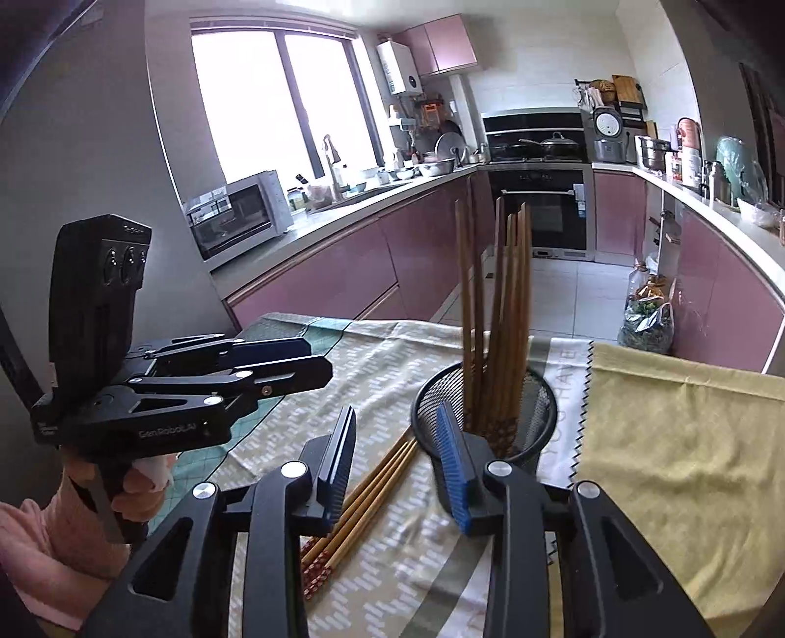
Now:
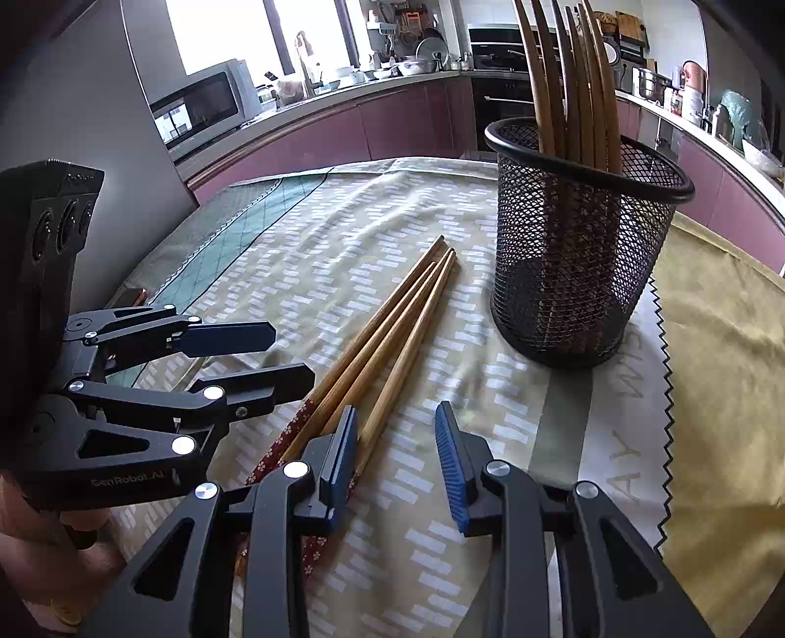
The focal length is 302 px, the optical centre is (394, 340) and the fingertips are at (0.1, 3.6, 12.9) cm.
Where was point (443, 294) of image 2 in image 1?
[406, 469]
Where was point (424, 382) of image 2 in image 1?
[385, 526]
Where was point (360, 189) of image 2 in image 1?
[367, 355]
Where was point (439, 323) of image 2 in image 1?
[400, 489]
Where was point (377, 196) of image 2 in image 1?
[378, 366]
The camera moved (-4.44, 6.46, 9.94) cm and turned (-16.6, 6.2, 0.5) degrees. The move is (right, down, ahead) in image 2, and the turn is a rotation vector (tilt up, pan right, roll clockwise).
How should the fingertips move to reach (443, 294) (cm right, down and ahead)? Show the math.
Same point in image 1: (406, 469)
Lens distortion: too large to triangulate
Depth ≈ 17.5 cm
Right of the camera = (x − centre x) × depth ÷ focal length = (443 − 394) × 17.5 ÷ 302 = 2.8 cm
Down from the camera = (y − centre y) × depth ÷ focal length = (294 − 340) × 17.5 ÷ 302 = -2.7 cm
From the fingertips = (right, down, depth) − fingertips = (2.8, -2.7, 17.5) − (0.1, 3.6, 12.9) = (2.7, -6.3, 4.6) cm
Would closing now pinch that exact spot? no
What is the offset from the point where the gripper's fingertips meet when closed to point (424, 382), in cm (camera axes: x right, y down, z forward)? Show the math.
Same point in image 1: (385, 526)
Lens distortion: significant, but it mostly cancels in the depth
With the camera's turn undone = (385, 526) rotated by (16.6, -6.2, -0.5) degrees = (356, 422)
Disparity in x = 356 − 424 = -68 px
Pixels from centre = 356 − 394 = -38 px
Depth = (focal length × move right − pixels from centre × move ahead) ÷ disparity = (302 × (-4.44) − (-38) × 9.94) ÷ (-68) = (-1340.88 − (-377.72)) ÷ (-68) = -963.16 ÷ (-68) = 14.2 cm
Right of the camera = (x − centre x) × depth ÷ focal length = (424 − 394) × 14.2 ÷ 302 = 1.4 cm
Down from the camera = (y − centre y) × depth ÷ focal length = (382 − 340) × 14.2 ÷ 302 = 2.0 cm
From the fingertips = (right, down, depth) − fingertips = (1.4, 2.0, 14.2) − (0.1, 3.6, 12.9) = (1.3, -1.6, 1.3) cm
Would closing now pinch that exact spot? no
